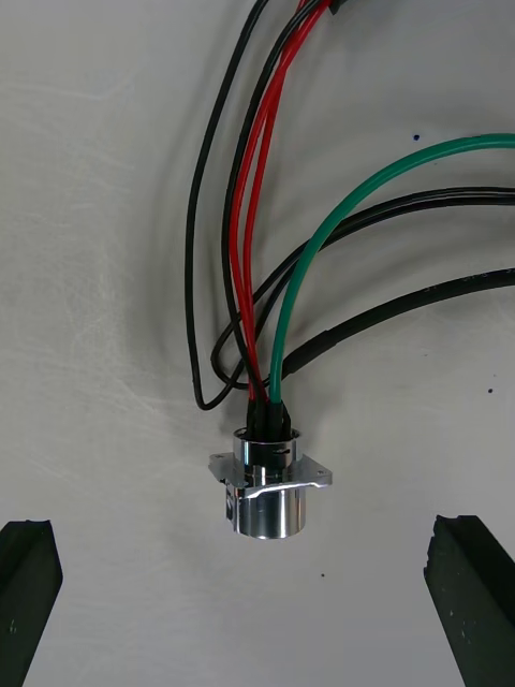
Input: Order the spot at pixel (281, 678) and the spot at pixel (243, 260) by distance to the camera: which is closest?
Output: The spot at pixel (243, 260)
Input: Say whether the spot at pixel (91, 345) is located less than 0.09 meters from the camera that shot this. Reply YES or NO.
Output: NO
Input: The spot at pixel (426, 97): more than 0.05 meters from the lens or not? Reply YES or NO.
Output: YES
Input: Let me check the distance from the spot at pixel (243, 260) to the spot at pixel (488, 501).
Output: 0.124 meters
Input: How long would a straight line from the spot at pixel (300, 684) to the spot at pixel (91, 345) be?
Output: 0.183 meters
Input: I'd like to know which is nearer the camera: the spot at pixel (300, 684) or the spot at pixel (488, 501).
Output: The spot at pixel (488, 501)
Input: How far back from the lens is the spot at pixel (359, 572)?
Output: 0.164 meters
